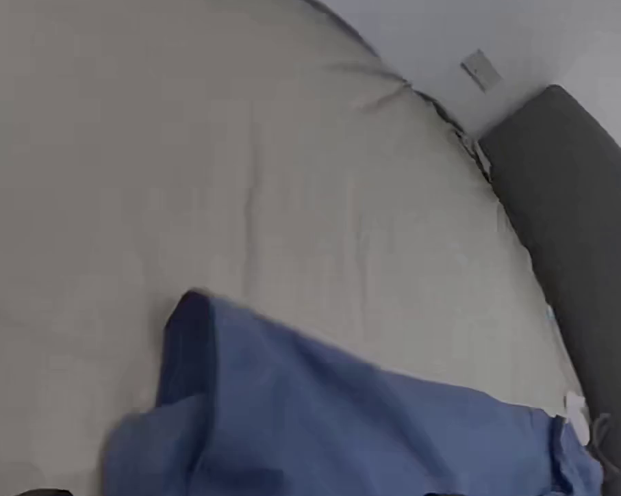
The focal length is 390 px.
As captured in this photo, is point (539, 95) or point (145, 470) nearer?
point (145, 470)

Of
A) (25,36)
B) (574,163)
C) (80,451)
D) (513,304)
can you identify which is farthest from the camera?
(574,163)

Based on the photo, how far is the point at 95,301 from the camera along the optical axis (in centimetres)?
15.5

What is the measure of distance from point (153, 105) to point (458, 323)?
38.6 centimetres

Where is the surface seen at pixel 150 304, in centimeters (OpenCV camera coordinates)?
(-7.7, 2.6, 17.4)

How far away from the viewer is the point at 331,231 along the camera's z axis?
333 millimetres

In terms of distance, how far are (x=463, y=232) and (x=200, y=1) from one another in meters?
0.560

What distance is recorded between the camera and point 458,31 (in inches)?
49.90

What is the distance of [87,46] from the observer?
0.857ft

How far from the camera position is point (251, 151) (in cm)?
32.1

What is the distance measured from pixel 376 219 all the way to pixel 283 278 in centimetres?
19.0

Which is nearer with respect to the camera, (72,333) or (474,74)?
(72,333)

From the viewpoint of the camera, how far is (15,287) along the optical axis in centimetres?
13.1

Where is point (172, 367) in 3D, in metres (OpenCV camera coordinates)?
(-0.060, 0.052, 0.157)

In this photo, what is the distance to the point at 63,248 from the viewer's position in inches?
6.22

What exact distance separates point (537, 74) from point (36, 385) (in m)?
1.830

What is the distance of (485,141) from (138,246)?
1.685 meters

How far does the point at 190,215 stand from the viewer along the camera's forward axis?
22.9 cm

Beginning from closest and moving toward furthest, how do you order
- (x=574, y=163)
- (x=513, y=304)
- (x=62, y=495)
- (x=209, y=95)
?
(x=62, y=495), (x=209, y=95), (x=513, y=304), (x=574, y=163)

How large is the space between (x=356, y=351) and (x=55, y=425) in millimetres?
201

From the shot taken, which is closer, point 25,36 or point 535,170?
point 25,36

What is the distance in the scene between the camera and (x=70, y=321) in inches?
5.53

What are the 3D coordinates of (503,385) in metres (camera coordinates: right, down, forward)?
(0.260, 0.167, 0.454)
